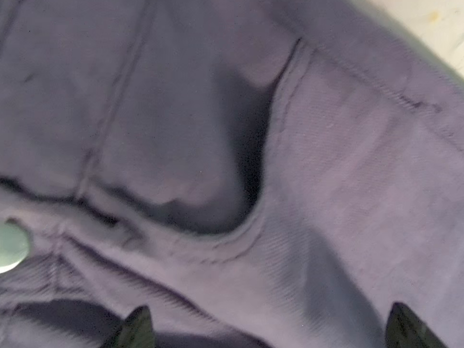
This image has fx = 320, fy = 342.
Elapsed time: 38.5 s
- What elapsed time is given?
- 38.5 s
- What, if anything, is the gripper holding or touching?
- Unclear; possibly touching the fabric
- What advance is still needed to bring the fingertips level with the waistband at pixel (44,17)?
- About 5.2 centimetres, forward only.
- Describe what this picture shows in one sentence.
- A close-up of a purplish-grey fabric garment with stitched seams, a curved pocket opening and a pale round button at the left edge, with dark gripper tips at the bottom.
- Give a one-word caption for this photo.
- Pocket
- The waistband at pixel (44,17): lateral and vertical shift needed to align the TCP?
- 7.5 centimetres left and 7.0 centimetres up.
